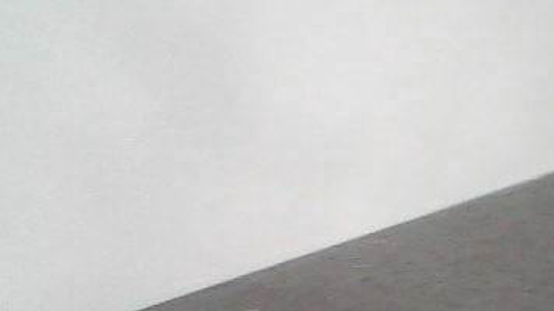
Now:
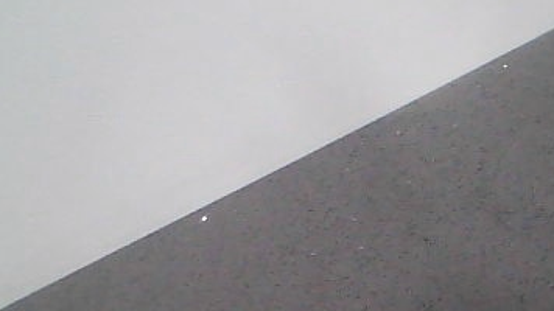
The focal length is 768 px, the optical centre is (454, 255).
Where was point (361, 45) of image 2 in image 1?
[196, 208]
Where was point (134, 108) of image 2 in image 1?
out of view
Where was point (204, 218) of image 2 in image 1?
out of view
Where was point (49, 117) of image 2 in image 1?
out of view
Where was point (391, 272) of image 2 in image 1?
out of view
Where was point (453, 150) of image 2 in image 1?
out of view
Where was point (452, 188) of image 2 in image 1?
out of view
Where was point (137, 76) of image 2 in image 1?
out of view
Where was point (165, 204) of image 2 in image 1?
out of view
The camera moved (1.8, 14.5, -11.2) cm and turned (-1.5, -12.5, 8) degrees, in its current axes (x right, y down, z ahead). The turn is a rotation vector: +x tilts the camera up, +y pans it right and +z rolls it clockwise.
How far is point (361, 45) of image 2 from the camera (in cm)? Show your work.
Match in image 1: (196, 208)
Lens distortion: small
Without the rotation = (196, 208) rotated by (1.5, 12.5, -8) degrees = (366, 214)
Disparity in y = 214 - 45 = 169 px
Pixels from centre = 214 - 255 = -41 px
Depth = (focal length * move down - pixels from centre * move ahead) / disparity = (768 * 14.5 - (-41) * (-11.2)) / 169 = (11136 - 459.2) / 169 = 10676.8 / 169 = 63.2 cm
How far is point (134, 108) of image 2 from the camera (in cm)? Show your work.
Match in image 1: out of view, so can't triangulate
Depth by eye: about 60.4 cm
